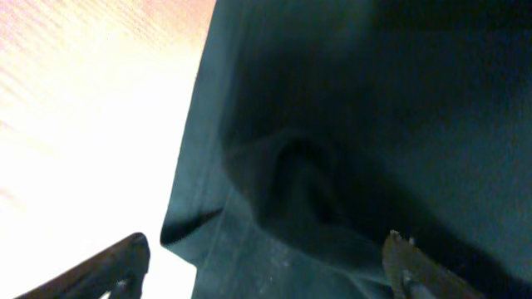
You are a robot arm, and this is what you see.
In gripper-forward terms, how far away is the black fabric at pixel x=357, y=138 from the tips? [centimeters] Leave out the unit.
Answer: 5
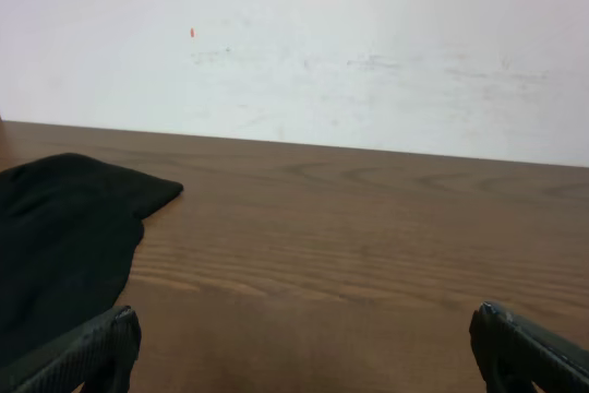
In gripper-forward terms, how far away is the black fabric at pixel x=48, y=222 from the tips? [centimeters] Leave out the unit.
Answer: 25
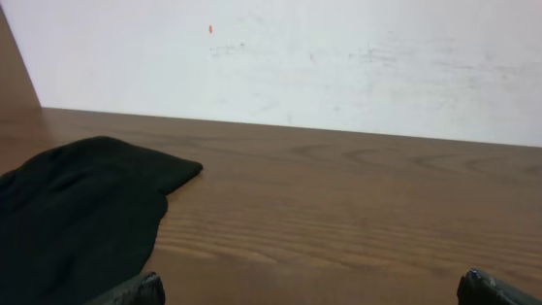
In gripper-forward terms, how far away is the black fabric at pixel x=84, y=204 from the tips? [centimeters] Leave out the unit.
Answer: 24
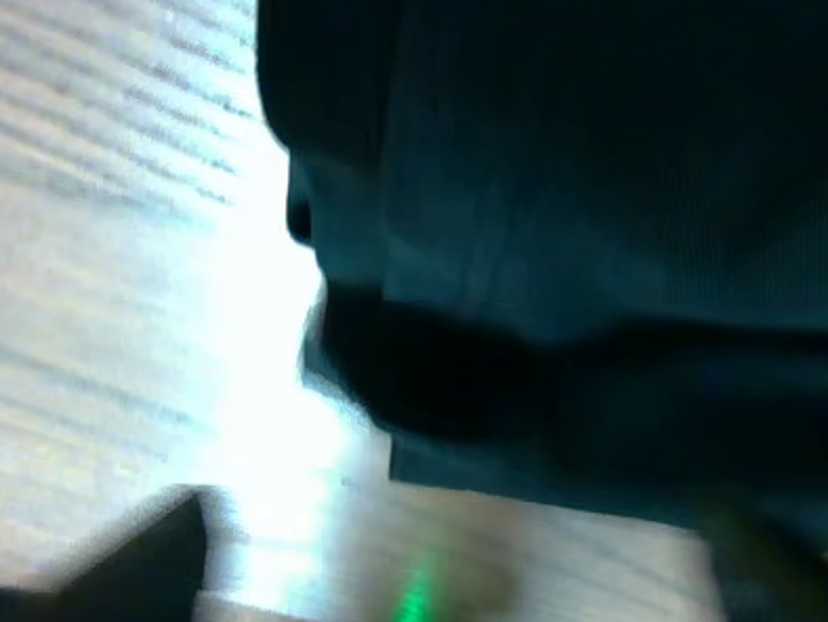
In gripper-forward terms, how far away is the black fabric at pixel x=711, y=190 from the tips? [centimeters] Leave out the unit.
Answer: 4
